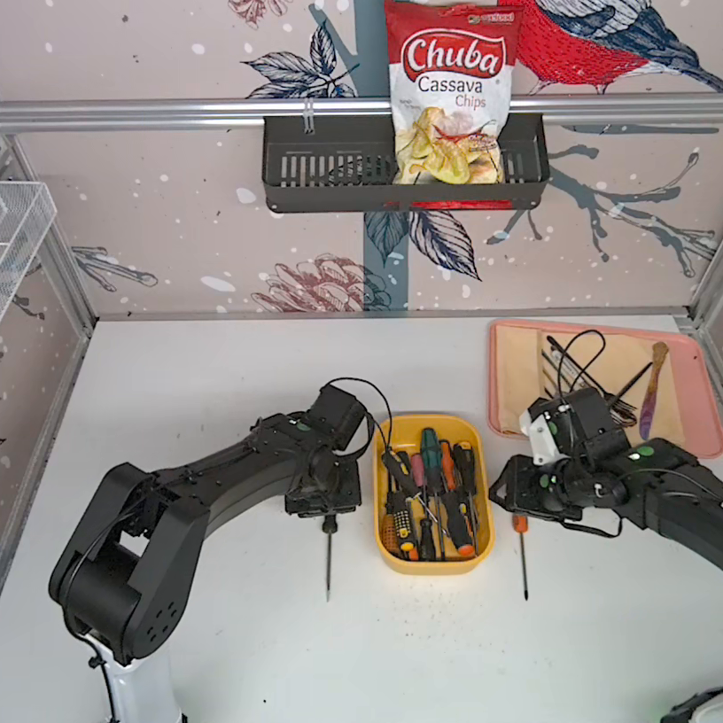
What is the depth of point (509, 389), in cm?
111.0
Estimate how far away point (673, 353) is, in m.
1.163
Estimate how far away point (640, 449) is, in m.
0.634
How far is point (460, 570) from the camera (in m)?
0.899
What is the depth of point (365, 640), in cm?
84.9
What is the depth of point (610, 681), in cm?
83.0
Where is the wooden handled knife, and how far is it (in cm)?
(661, 348), 116.4 cm
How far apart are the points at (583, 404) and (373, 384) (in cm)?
25.9
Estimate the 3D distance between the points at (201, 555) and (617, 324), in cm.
95.8
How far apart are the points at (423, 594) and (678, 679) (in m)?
0.335
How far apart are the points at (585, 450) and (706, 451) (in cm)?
47.8
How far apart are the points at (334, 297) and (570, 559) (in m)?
0.641
